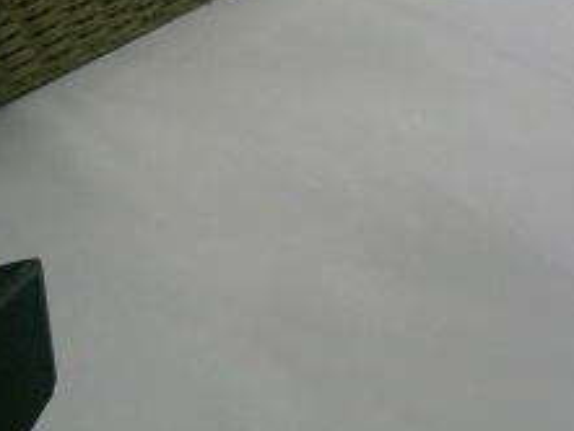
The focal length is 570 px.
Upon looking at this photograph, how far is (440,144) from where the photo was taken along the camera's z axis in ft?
1.077

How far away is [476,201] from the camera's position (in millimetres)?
298

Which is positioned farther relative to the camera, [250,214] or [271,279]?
[250,214]

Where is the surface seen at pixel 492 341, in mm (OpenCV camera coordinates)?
(90, 55, 247)

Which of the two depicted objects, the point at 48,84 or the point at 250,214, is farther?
the point at 48,84

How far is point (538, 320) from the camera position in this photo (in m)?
0.251

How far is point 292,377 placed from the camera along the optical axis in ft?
0.806

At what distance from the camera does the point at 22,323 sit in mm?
80

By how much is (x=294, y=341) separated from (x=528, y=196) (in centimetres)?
14.5

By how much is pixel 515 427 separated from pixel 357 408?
63 mm

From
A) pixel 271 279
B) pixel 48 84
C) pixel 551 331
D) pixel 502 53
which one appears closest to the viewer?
pixel 551 331

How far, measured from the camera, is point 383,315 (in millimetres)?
261

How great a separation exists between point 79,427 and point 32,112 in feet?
0.761

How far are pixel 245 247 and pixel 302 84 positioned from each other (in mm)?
135

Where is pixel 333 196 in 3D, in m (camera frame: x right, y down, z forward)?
(0.025, -0.010, 0.311)

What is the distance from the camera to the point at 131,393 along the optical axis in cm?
24.8

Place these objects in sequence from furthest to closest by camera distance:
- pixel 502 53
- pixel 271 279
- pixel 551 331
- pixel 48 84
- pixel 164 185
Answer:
1. pixel 48 84
2. pixel 502 53
3. pixel 164 185
4. pixel 271 279
5. pixel 551 331

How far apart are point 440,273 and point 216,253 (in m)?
0.113

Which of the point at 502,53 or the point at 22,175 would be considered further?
the point at 502,53

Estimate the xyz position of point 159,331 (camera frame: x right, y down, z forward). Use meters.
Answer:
(-0.061, 0.056, 0.267)

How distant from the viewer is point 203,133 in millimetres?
354

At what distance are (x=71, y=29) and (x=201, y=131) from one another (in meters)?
0.127

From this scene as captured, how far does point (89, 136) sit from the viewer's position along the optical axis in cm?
36.3
